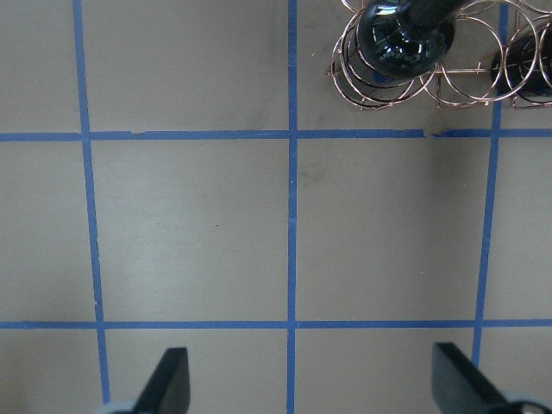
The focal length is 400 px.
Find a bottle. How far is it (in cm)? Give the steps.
Position in the image: (405, 36)
Edge pixels: (358, 39), (452, 39)
Apparent size = 452 - 358 = 94 px
Real size ≈ 6.7 cm
Distance = focal length * real size / apparent size = 400 * 6.7 / 94 = 28.5 cm
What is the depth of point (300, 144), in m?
0.471
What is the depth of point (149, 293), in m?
0.504
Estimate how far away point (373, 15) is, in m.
0.293
